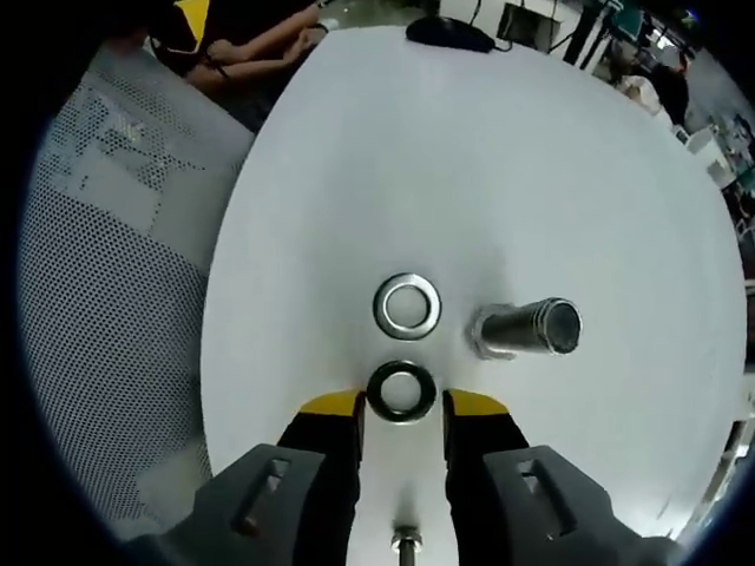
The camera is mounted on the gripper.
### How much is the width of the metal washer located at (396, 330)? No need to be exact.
36 millimetres

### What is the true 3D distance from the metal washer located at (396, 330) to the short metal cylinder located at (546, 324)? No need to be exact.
80 millimetres

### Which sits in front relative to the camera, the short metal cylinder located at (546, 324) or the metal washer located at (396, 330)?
the short metal cylinder

